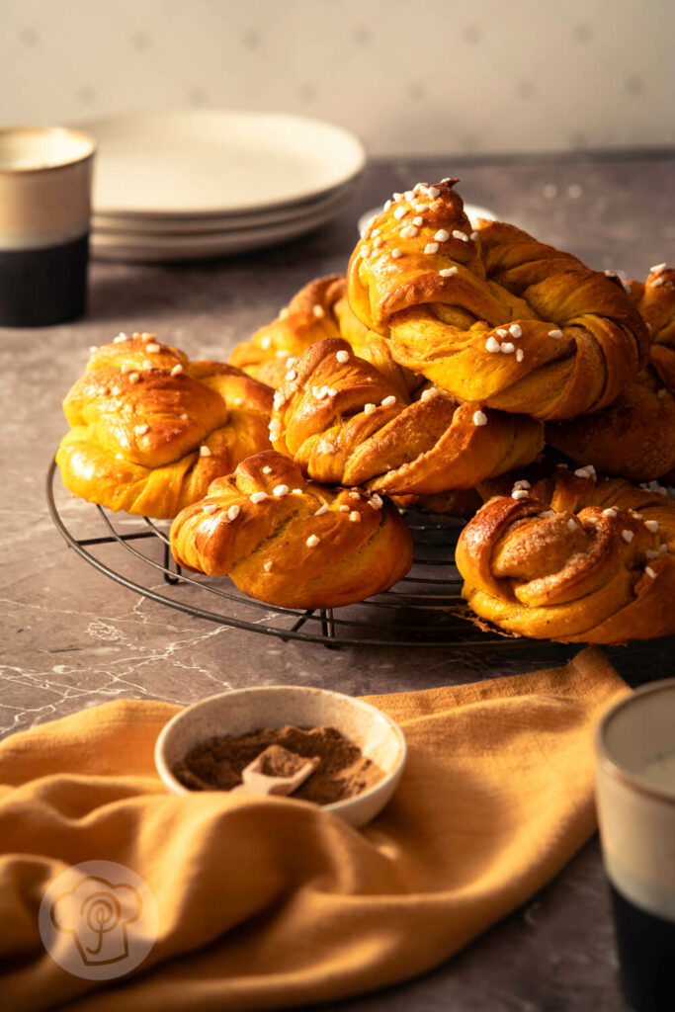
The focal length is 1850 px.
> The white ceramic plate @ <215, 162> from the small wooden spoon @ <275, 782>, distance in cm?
80.9
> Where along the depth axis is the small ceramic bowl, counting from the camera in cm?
64.1
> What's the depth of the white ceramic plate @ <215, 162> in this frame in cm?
133.6
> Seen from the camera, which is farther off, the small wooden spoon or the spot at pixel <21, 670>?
spot at pixel <21, 670>
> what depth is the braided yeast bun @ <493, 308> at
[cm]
73.6
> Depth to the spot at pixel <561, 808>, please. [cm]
61.4
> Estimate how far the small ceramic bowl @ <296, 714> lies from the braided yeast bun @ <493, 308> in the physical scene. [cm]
19.3
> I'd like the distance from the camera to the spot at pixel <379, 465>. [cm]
73.0
